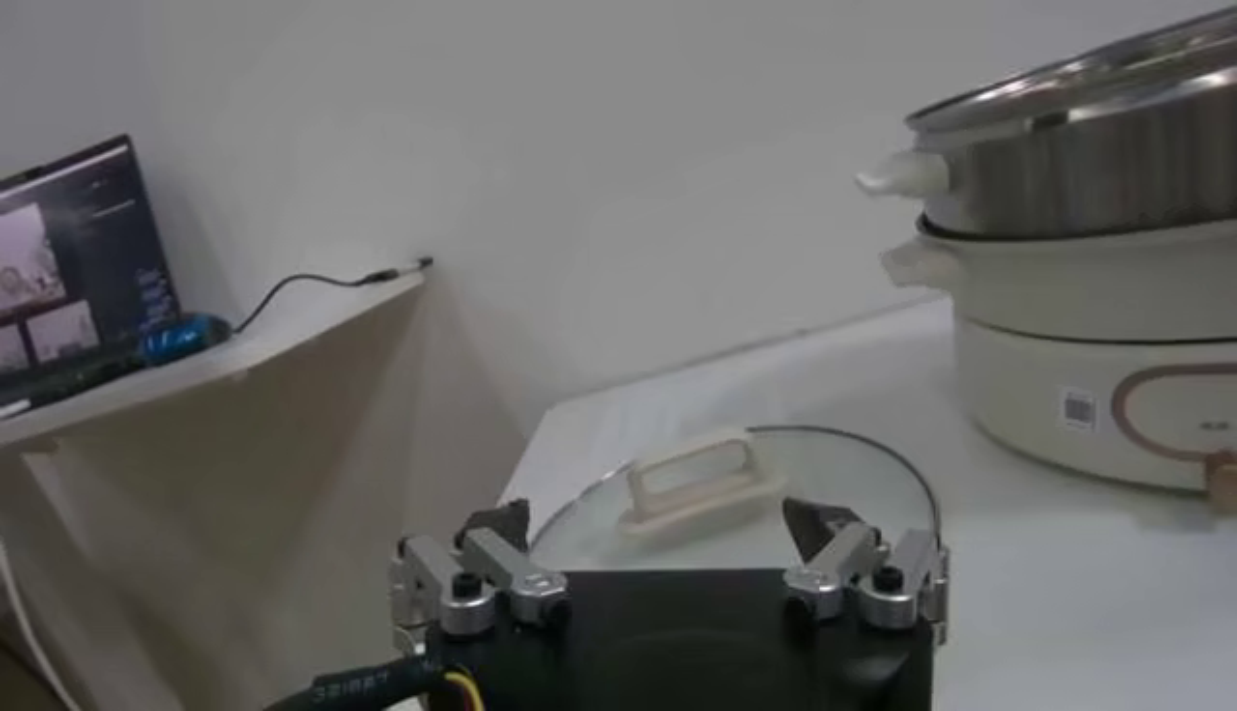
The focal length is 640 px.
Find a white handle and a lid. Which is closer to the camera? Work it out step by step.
White handle: pixel (913, 174), depth ≈ 37.9 cm
Lid: pixel (698, 518), depth ≈ 42.2 cm
Compare the depths: 37.9 < 42.2
Answer: white handle
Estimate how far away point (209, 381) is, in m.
0.487
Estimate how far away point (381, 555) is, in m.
0.904
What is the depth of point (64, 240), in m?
0.753
